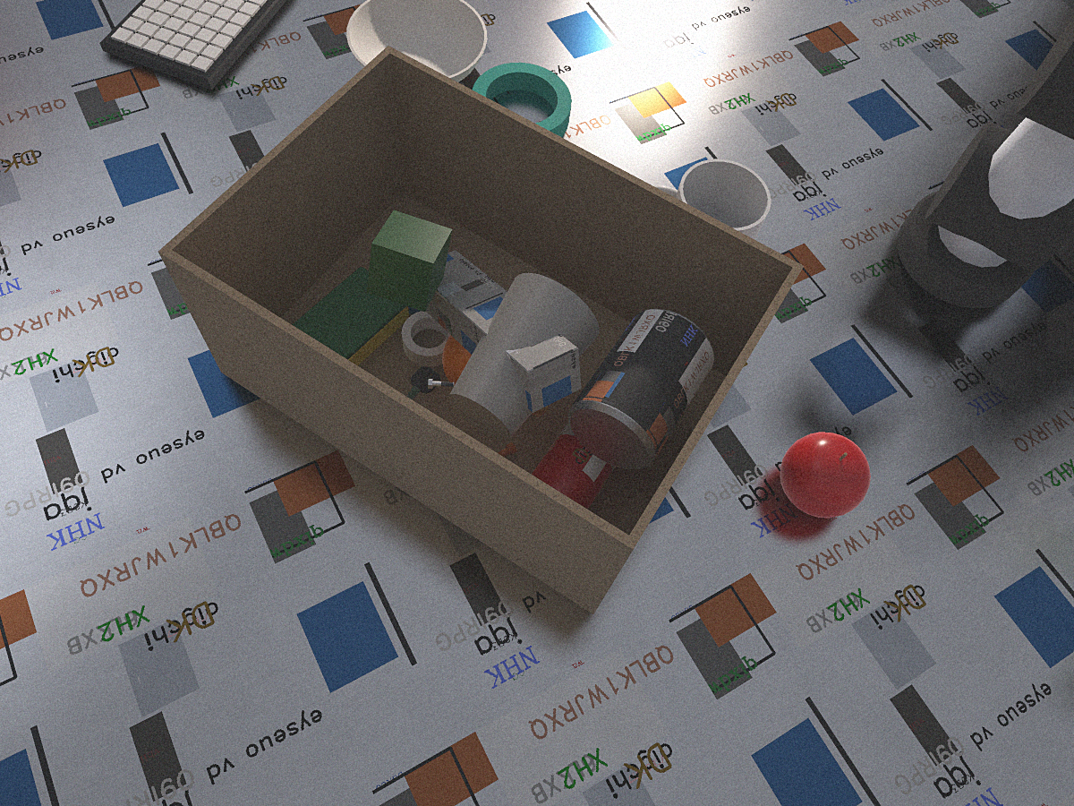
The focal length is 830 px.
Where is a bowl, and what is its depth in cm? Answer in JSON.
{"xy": [420, 33], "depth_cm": 92.7}
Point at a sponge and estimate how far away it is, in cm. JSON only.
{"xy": [353, 319], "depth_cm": 72.0}
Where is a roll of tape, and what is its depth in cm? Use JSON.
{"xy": [414, 349], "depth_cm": 71.9}
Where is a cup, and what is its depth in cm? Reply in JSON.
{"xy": [514, 329], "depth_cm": 59.3}
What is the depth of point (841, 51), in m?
0.981
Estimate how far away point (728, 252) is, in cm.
63.4
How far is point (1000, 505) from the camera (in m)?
0.724
